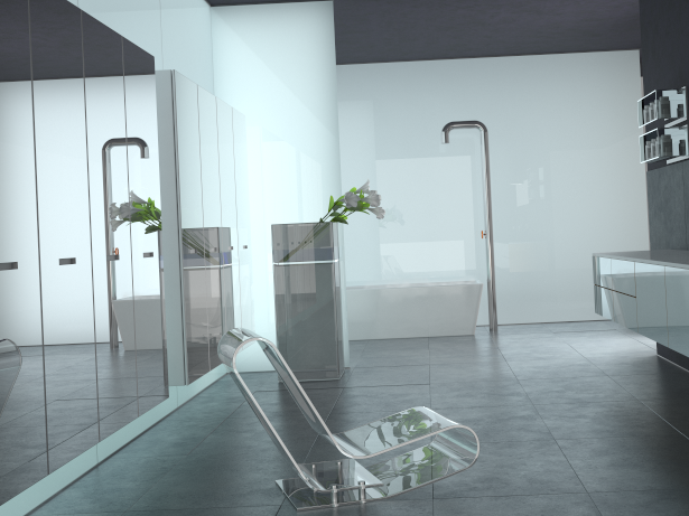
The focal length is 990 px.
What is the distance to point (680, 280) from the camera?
19.5ft

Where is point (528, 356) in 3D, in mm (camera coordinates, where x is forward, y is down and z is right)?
(10342, 1031, 1923)

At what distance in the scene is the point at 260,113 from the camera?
1020 cm

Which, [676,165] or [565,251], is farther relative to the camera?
[565,251]

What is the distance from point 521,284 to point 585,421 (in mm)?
7131

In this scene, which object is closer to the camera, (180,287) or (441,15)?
(180,287)

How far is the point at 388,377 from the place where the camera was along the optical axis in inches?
369

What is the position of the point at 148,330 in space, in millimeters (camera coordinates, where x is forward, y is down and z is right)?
(6113, 438, -1182)

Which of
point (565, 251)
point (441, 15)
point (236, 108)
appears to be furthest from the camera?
point (565, 251)

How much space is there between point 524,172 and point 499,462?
28.0 feet

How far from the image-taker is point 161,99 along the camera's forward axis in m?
7.01

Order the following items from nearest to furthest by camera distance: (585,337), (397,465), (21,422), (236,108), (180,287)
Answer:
(21,422) → (397,465) → (180,287) → (236,108) → (585,337)

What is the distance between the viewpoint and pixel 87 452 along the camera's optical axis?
6158mm

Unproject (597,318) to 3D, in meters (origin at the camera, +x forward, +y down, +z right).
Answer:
(13.75, 0.85, 3.54)

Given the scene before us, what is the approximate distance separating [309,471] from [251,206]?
16.9ft

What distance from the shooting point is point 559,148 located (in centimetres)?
1373

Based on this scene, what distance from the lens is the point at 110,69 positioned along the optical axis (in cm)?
556

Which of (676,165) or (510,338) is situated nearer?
(676,165)

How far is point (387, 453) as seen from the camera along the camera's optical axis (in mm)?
6144

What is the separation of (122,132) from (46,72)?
3.72 ft

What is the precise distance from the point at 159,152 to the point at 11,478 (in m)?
3.33

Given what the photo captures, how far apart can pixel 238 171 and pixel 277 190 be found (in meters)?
1.03

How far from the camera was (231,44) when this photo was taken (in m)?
10.2
